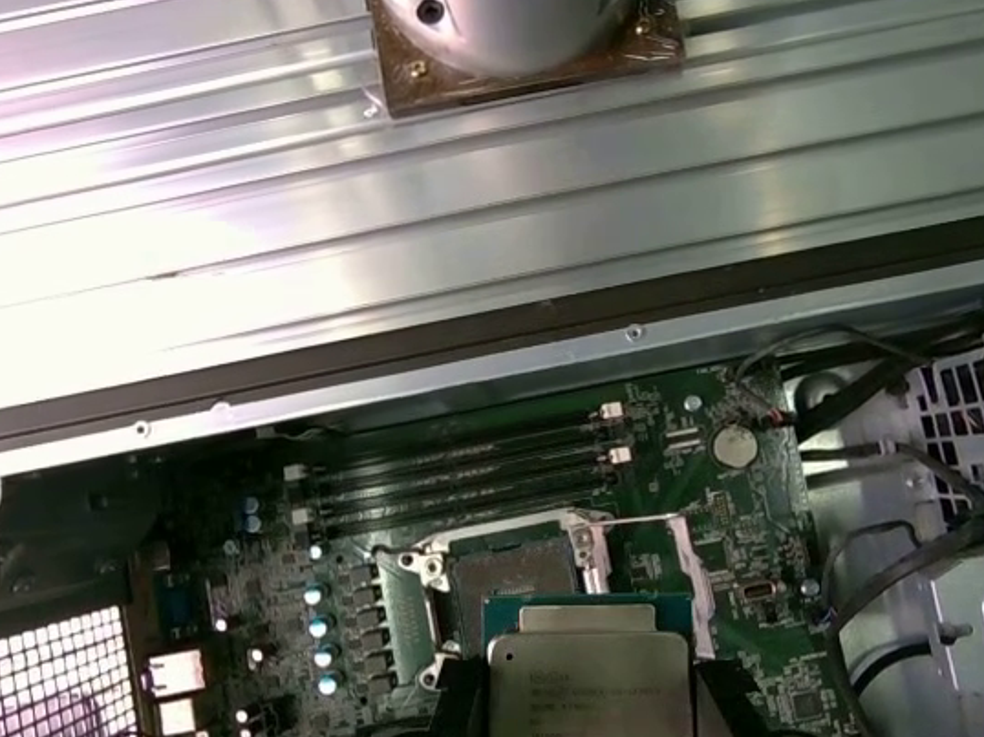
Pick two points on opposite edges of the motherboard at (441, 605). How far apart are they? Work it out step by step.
Physical size ≈ 30.2 cm
Opposite edges: (163, 644), (817, 554)
Size in pixels = √((817 − 163)² + (644 − 554)²) = 660 px
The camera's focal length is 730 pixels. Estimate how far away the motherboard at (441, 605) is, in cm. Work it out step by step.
Distance = focal length × physical size / size in pixels = 730 × 30.2 / 660 = 33.4 cm
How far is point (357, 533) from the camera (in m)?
0.340
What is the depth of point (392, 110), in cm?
37.7
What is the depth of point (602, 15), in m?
0.354
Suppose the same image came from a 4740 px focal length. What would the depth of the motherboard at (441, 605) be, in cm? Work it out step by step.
Distance = focal length × physical size / size in pixels = 4740 × 30.2 / 660 = 216.9 cm
